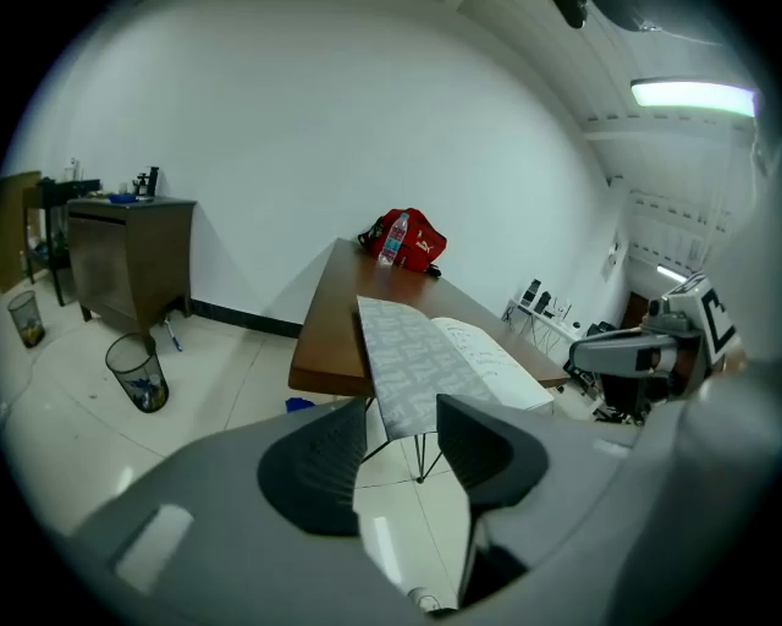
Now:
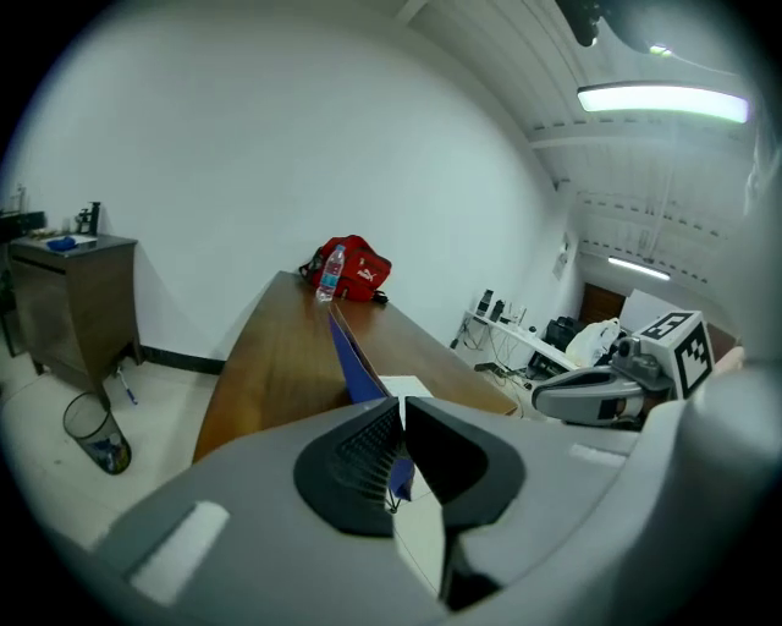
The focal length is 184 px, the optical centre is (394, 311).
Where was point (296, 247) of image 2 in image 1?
[353, 218]
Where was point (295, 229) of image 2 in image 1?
[356, 199]
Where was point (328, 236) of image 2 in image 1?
[387, 208]
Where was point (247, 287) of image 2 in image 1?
[305, 251]
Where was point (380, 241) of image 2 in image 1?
[436, 218]
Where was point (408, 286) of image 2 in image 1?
[458, 266]
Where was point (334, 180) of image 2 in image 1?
[395, 155]
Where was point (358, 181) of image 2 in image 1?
[419, 158]
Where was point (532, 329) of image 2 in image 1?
[576, 325]
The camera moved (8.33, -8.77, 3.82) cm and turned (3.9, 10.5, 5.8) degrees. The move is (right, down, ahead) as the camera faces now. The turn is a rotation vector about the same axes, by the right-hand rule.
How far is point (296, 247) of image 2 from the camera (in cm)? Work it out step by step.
Same point in image 1: (353, 218)
Lens distortion: too large to triangulate
Estimated depth ~ 86.0 cm
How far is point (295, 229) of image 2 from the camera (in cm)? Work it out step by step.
Same point in image 1: (356, 199)
Lens distortion: too large to triangulate
Estimated depth ~ 82.2 cm
